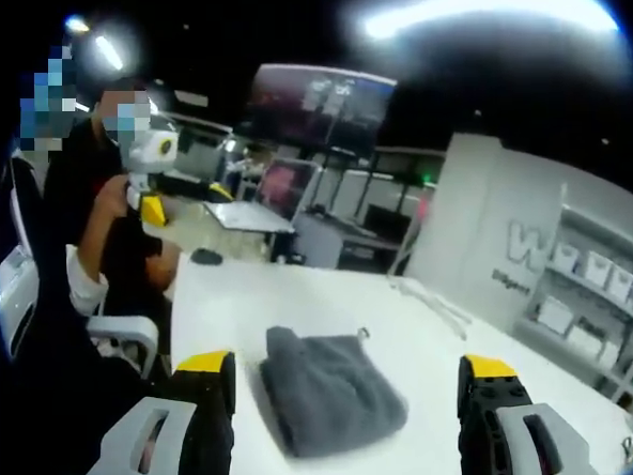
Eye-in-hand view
Prompt: Find the difference in distance from the camera, the point at x=449, y=262 versus the point at x=510, y=327.
Response: 0.71 m

Prompt: which one is more distant the point at x=271, y=345 or the point at x=369, y=425
Response: the point at x=271, y=345

Prompt: Estimate the distance between the camera and the point at x=372, y=263.
Response: 2.82 m

Prompt: Please tell me the depth of the point at x=500, y=238 as seen from the camera.
Response: 2.05 m

Prompt: what is distance between the point at x=271, y=345 and the point at x=372, y=263
Response: 2.65 m

Prompt: How far is the point at x=510, y=327 to the point at x=500, y=238?
Response: 1.08 m

